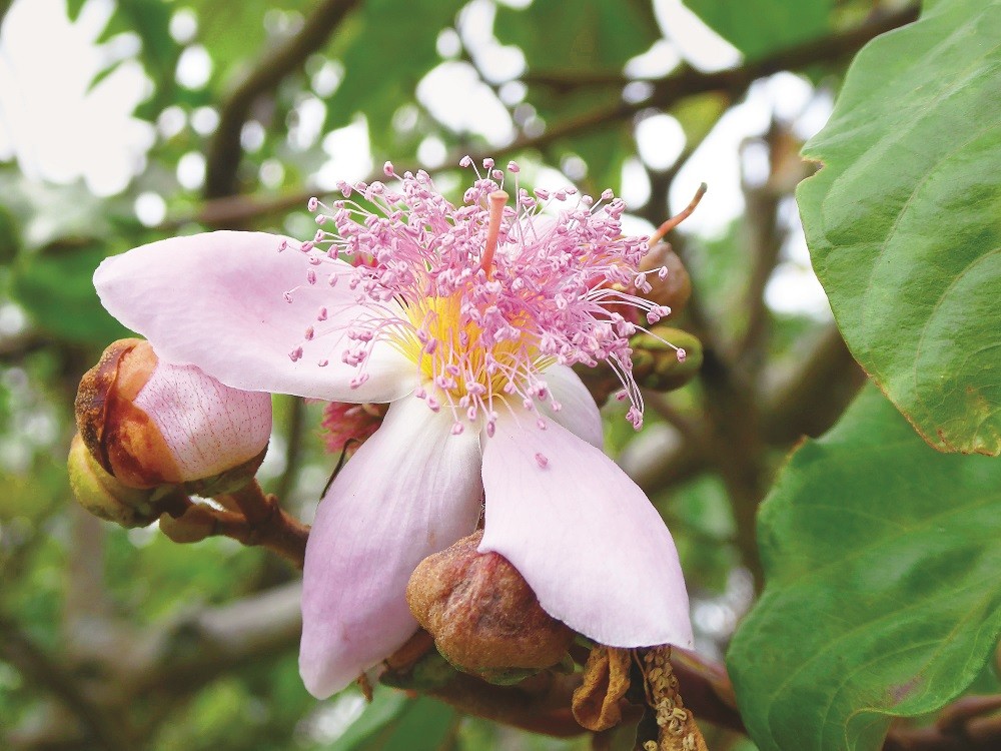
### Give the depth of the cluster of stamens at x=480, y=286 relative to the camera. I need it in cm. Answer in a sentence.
It's roughly 11.2 cm from the lens.

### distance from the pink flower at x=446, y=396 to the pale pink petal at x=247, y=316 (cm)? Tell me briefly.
About 1.7 cm apart.

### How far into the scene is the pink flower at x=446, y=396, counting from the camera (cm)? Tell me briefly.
Depth: 11.2 cm.

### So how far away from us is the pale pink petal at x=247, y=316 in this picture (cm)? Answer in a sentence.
The pale pink petal at x=247, y=316 sits about 10.9 cm away.

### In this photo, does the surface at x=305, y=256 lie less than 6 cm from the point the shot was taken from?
No

